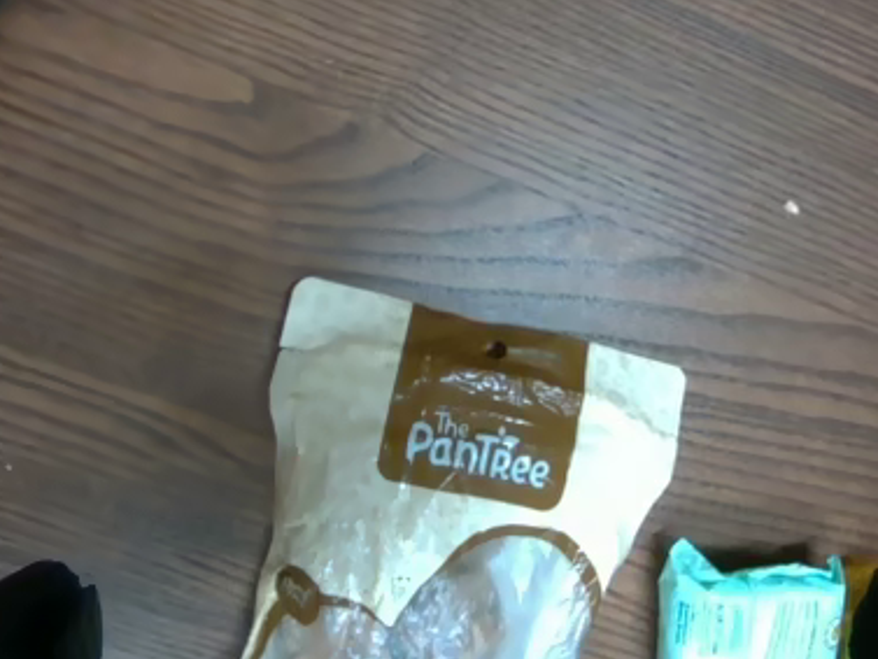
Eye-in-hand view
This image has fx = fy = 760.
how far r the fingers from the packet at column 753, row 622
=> 238 mm.
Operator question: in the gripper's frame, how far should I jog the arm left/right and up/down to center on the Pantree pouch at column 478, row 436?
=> 10 mm to the right / 77 mm down.
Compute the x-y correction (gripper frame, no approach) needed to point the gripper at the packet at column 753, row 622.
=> 116 mm to the right / 152 mm down.
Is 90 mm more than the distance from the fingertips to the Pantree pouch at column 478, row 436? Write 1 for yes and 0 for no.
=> 0
